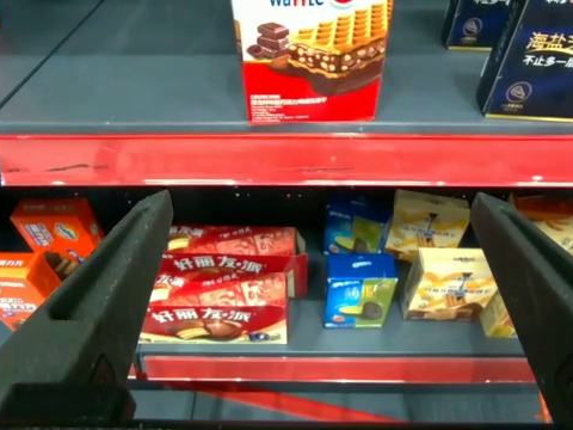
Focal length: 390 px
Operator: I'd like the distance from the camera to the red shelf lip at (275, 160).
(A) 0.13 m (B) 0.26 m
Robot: (B) 0.26 m
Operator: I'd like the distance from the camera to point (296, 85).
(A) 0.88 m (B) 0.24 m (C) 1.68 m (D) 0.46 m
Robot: (B) 0.24 m
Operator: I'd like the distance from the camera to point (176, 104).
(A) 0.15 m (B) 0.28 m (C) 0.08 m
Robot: (B) 0.28 m
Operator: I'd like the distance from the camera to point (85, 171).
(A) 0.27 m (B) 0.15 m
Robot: (A) 0.27 m
